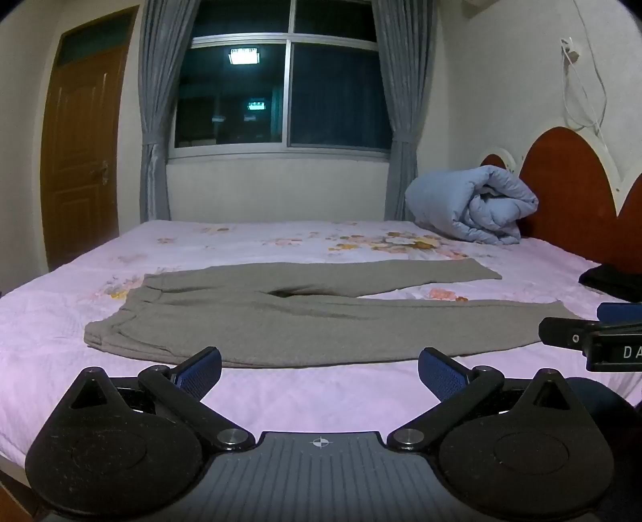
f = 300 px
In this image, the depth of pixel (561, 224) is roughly 101.3 centimeters.
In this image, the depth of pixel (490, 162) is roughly 146.6 centimeters.
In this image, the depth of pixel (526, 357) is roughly 34.9 centimeters.
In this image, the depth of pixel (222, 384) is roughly 29.7 centimeters.
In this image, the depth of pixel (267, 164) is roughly 187.4 centimeters.
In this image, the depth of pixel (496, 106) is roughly 136.1 centimeters.
